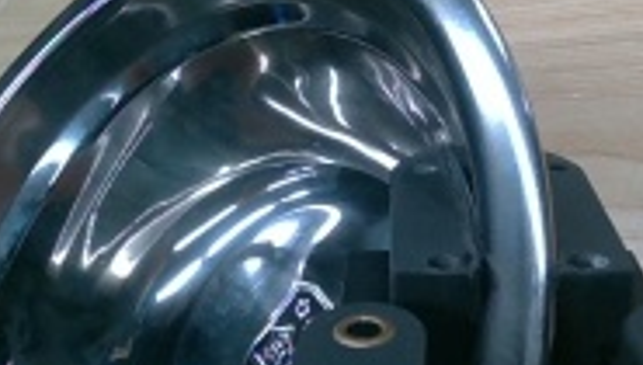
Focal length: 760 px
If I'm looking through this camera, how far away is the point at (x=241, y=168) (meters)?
0.187
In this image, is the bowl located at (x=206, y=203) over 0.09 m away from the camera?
Yep
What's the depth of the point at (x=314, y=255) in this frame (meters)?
0.170
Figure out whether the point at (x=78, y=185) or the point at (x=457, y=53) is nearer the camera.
point at (x=457, y=53)
